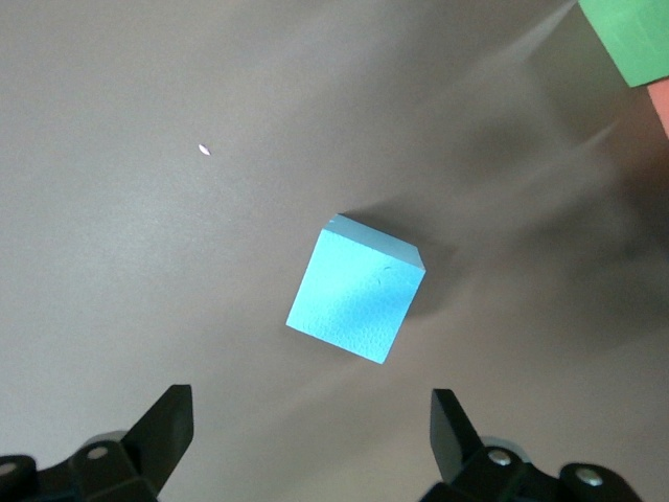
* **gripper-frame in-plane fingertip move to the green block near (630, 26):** Right 16.2 cm, then up 17.6 cm
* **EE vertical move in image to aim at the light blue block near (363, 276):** Up
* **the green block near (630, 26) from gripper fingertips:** 24.7 cm
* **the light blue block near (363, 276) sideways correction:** Right 2.4 cm
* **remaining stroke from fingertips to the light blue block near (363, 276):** 5.4 cm
